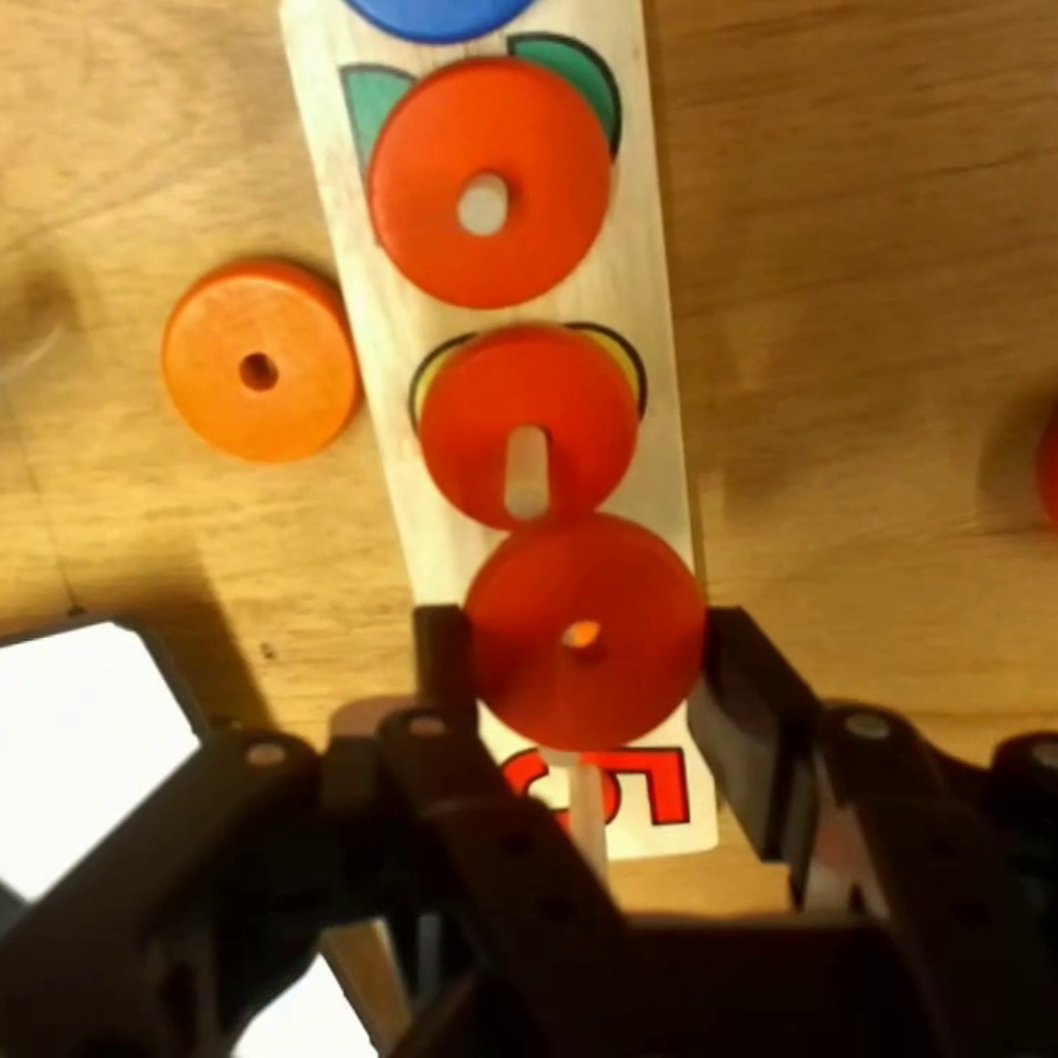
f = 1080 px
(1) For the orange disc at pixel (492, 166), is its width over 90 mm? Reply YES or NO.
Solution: NO.
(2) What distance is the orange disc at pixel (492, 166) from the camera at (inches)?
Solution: Roughly 6.6 in.
